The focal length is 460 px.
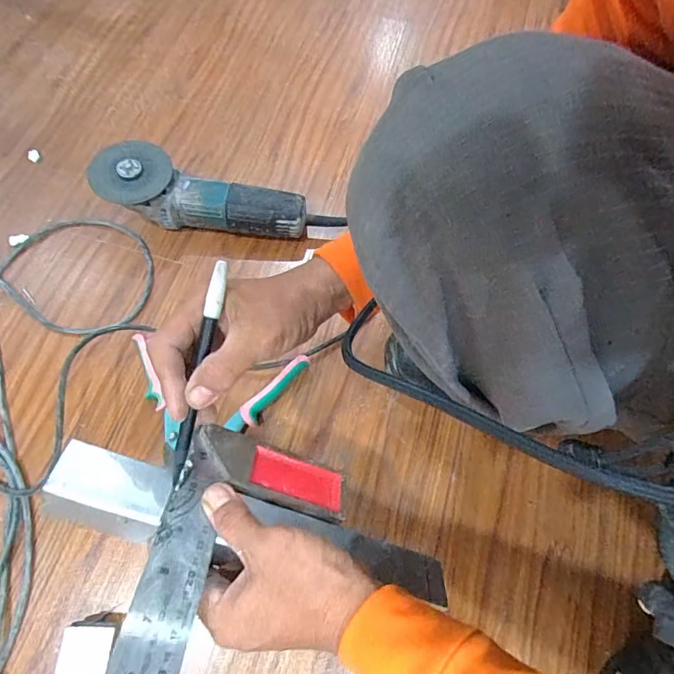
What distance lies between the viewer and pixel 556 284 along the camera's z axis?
146 millimetres

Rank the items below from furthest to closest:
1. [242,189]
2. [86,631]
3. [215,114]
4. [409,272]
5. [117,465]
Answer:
[215,114] → [242,189] → [86,631] → [117,465] → [409,272]

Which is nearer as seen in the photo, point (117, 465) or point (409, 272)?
point (409, 272)

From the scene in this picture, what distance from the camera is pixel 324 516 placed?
0.339 metres

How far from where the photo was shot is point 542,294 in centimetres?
14.8

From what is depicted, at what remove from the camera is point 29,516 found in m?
0.482

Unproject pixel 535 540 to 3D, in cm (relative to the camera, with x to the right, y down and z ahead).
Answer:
(21.5, 22.1, 50.1)

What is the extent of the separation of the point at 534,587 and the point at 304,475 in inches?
12.31

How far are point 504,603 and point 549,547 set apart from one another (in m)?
0.077

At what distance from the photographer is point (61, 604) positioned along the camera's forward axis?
0.462 meters

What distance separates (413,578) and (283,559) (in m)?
0.136

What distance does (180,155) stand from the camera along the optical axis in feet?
2.241

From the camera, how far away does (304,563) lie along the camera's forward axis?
10.25 inches

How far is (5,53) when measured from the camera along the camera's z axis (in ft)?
2.252

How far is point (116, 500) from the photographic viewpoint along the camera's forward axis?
11.08 inches

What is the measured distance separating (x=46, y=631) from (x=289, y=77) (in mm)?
807

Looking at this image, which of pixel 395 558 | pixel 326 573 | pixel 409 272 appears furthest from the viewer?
pixel 395 558

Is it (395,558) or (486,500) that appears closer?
(395,558)

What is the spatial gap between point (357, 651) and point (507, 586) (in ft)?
1.029

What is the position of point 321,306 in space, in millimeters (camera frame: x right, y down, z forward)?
(-11, -22, 323)

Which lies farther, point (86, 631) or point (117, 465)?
point (86, 631)

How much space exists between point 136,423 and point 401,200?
0.476m

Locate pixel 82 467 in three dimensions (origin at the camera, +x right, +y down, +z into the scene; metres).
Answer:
(-0.156, 0.080, 0.283)
